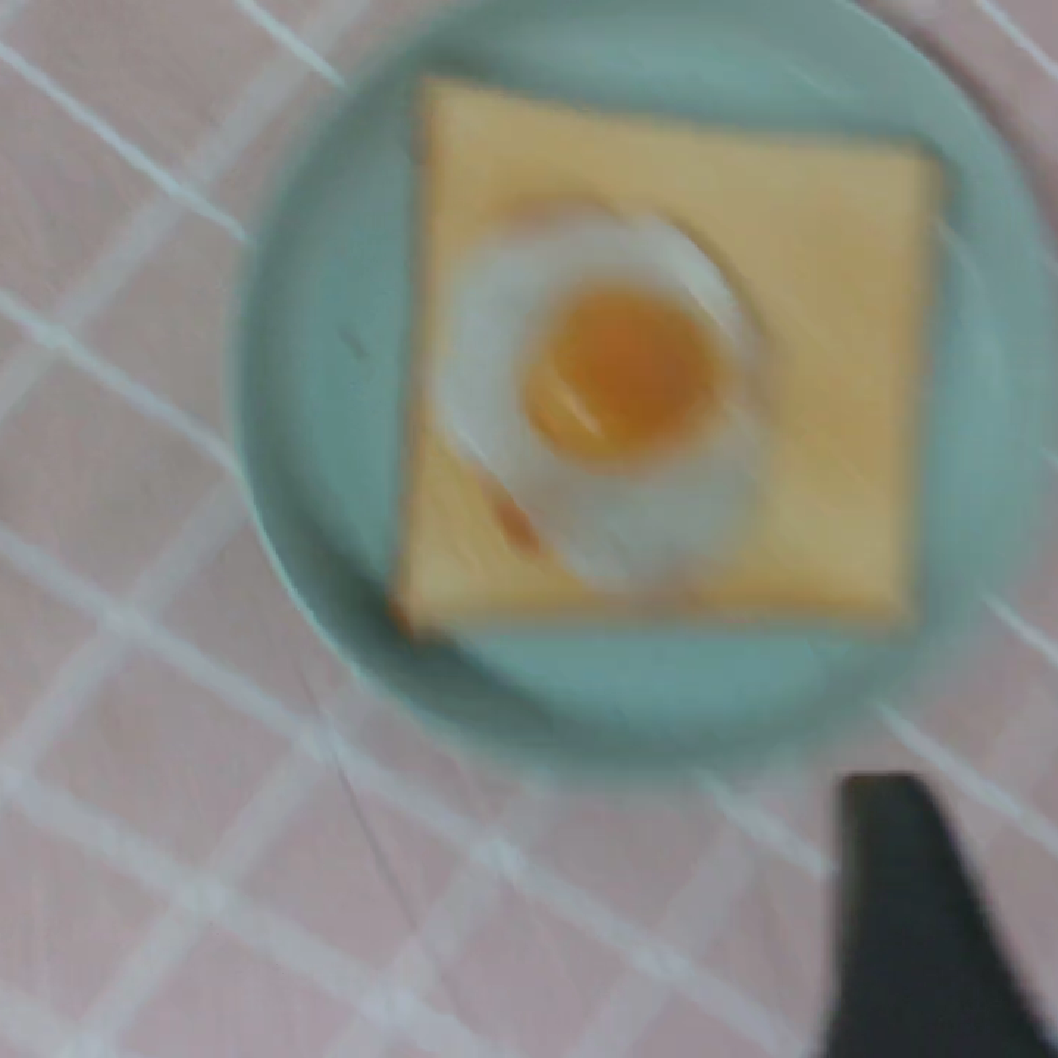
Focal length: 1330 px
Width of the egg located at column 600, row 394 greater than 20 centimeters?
No

